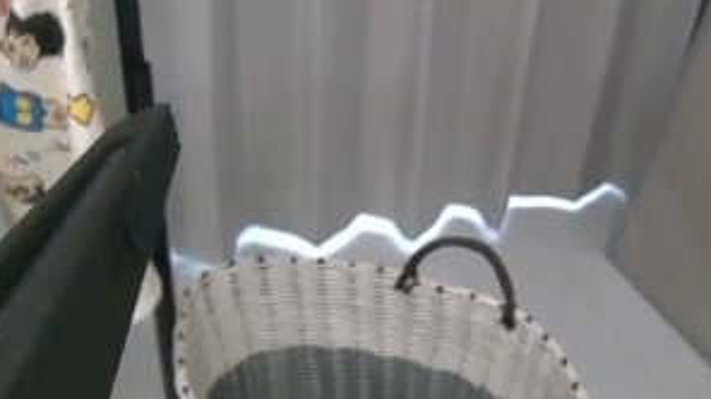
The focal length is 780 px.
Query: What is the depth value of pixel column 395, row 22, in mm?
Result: 1448 mm
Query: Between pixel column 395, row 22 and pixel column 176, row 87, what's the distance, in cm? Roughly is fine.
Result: 42 cm
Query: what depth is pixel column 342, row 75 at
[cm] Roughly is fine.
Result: 149 cm
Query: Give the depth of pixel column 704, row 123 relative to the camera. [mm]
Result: 1477 mm
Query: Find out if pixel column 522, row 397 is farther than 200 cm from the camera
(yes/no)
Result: no
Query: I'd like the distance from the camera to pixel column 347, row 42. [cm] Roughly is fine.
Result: 145 cm
